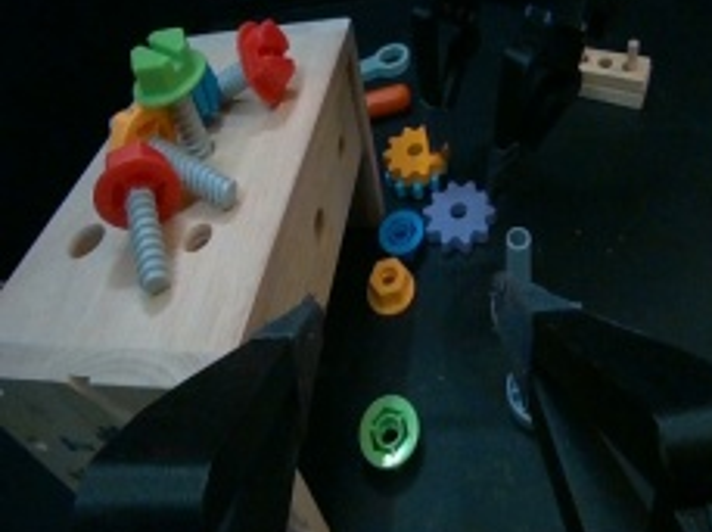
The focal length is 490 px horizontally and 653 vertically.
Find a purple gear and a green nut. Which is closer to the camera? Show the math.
Purple gear: at (461, 216), depth ≈ 38.2 cm
Green nut: at (390, 424), depth ≈ 28.0 cm
Depths: 28.0 < 38.2
Closer to the camera: green nut
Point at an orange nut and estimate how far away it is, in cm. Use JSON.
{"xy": [390, 287], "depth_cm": 34.0}
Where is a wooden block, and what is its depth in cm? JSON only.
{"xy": [85, 350], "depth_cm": 18.4}
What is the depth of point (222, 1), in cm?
68.4
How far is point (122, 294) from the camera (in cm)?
19.8
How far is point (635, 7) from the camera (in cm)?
50.8
